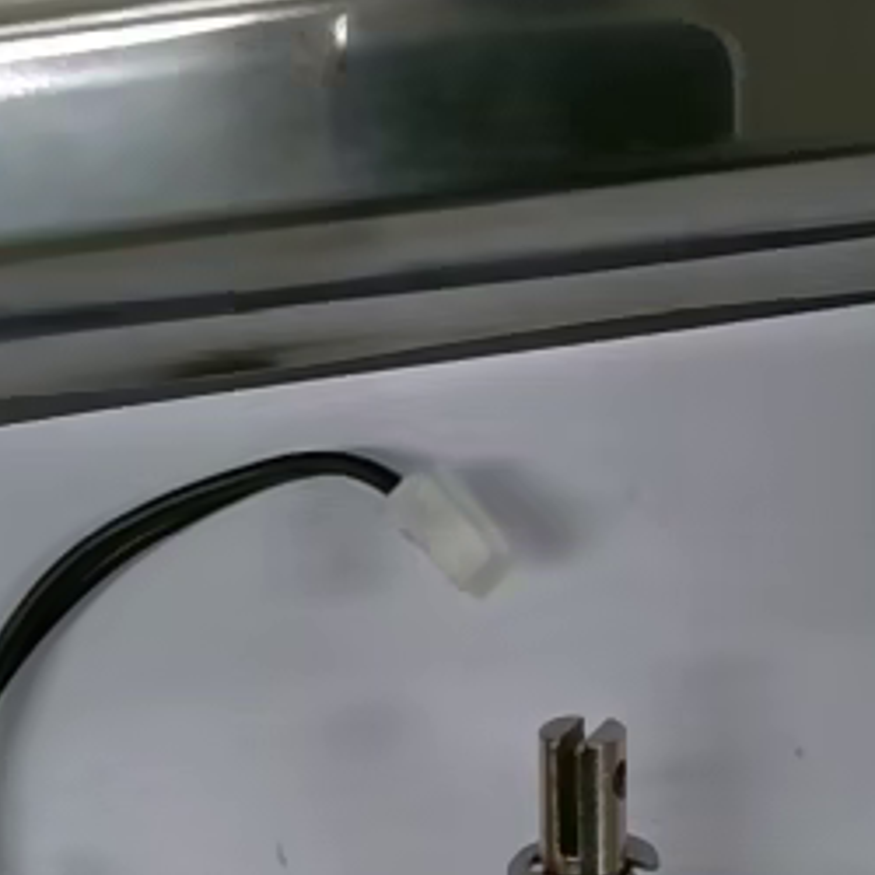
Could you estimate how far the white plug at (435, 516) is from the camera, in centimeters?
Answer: 10.5 centimeters
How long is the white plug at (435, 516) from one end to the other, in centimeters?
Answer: 1.0 centimeters
